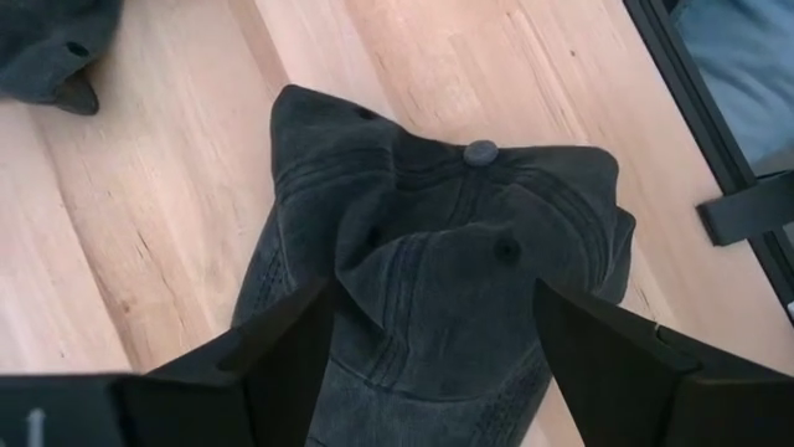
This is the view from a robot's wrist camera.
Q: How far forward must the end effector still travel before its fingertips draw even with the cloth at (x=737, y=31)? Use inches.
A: Estimated 6.6 inches.
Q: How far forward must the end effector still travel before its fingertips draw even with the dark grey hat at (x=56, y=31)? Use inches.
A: Estimated 4.8 inches.
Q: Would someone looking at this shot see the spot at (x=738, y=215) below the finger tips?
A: No.
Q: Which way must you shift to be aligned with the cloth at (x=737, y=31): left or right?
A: It's right for the cloth at (x=737, y=31).
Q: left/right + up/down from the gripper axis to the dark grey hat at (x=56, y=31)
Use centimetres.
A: The gripper should go 18.1 centimetres left and 7.9 centimetres up.
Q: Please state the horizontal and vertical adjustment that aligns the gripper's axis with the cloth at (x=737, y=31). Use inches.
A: The sideways and vertical offset from the gripper's axis to the cloth at (x=737, y=31) is 7.5 inches right and 3.3 inches up.
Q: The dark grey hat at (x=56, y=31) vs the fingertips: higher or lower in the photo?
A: In the photo, the dark grey hat at (x=56, y=31) appears higher than the fingertips.
